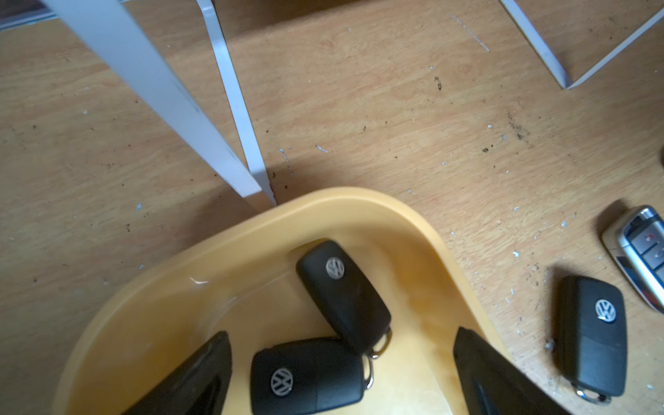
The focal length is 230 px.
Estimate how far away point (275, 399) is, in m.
0.12
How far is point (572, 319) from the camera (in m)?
0.15
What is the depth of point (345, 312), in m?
0.13
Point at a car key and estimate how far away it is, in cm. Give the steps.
Pixel: (305, 377)
Endpoints: (250, 385), (363, 368)
Span in the image = √((363 - 250)² + (385 - 368)²) = 114 px
Real span ≈ 6.1 cm
Distance from the camera = focal length × real span / span in the image = 230 × 6.1 / 114 = 12.3 cm
